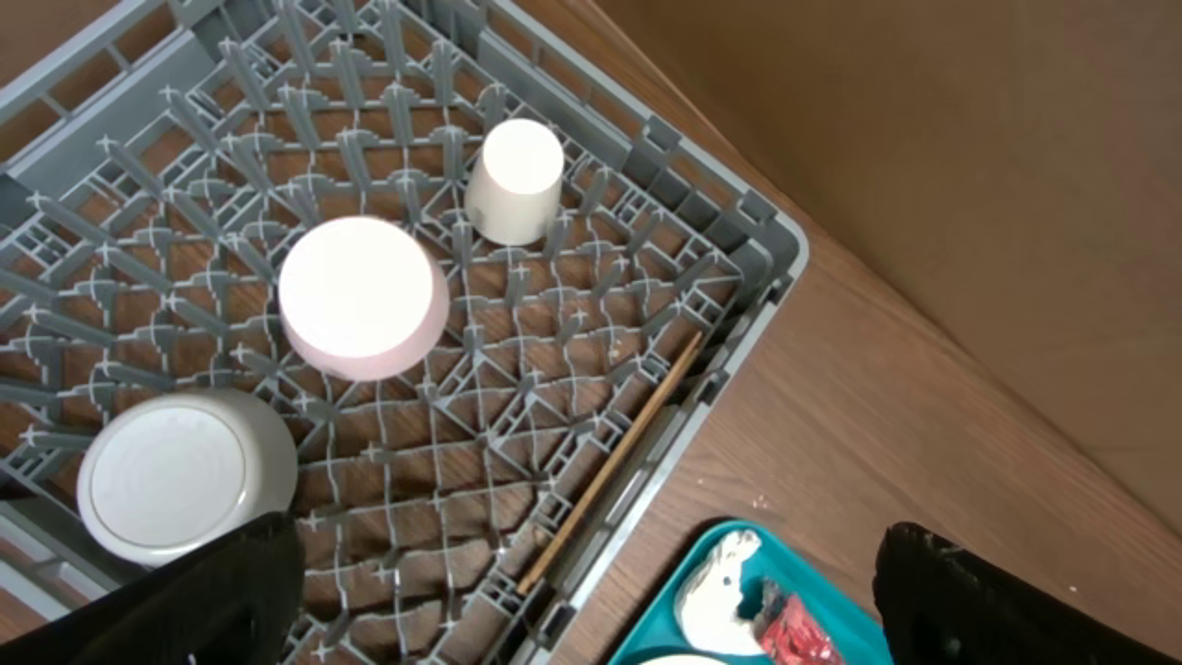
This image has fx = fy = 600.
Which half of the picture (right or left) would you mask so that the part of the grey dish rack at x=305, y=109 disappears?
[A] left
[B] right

A

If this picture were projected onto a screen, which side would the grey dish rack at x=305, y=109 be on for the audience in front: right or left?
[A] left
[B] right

A

